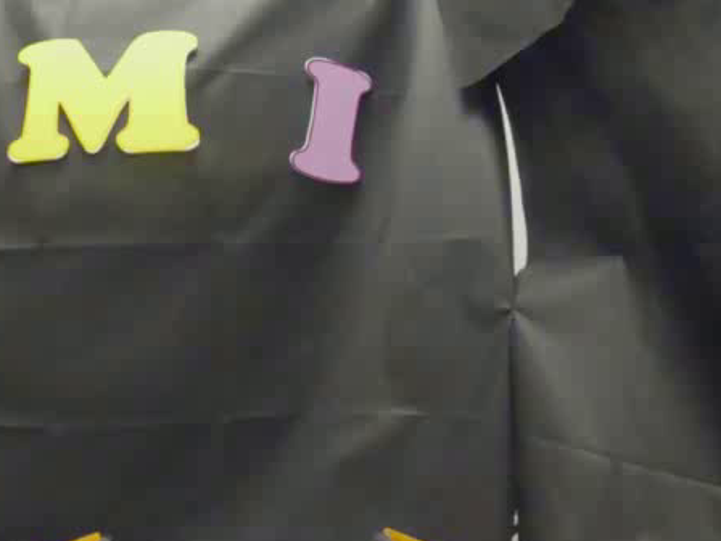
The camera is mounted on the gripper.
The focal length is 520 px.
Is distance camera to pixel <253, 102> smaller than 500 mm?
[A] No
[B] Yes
A
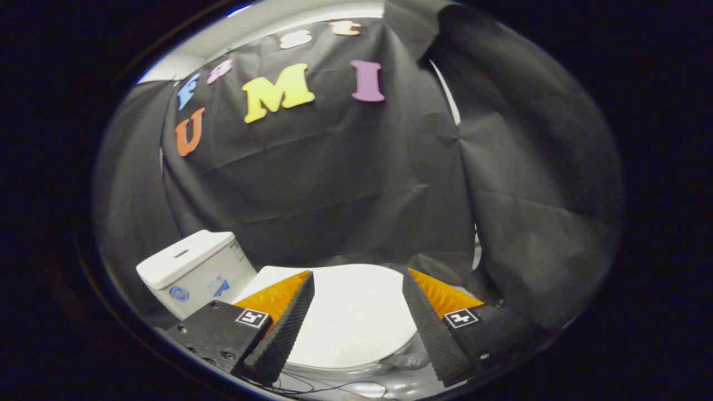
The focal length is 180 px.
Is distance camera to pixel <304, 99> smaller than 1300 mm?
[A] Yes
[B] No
A
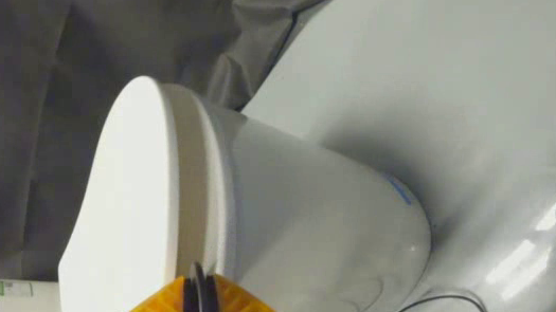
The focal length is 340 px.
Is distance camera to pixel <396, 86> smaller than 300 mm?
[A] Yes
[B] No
B
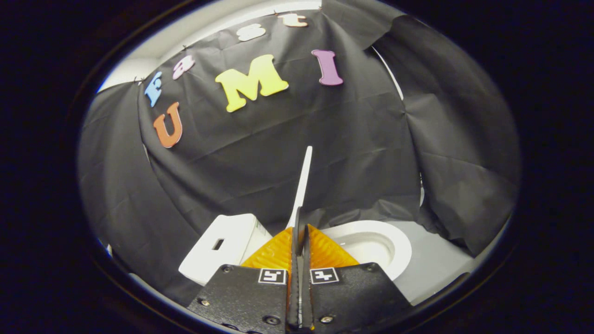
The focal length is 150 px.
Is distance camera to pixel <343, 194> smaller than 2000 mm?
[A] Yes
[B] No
A
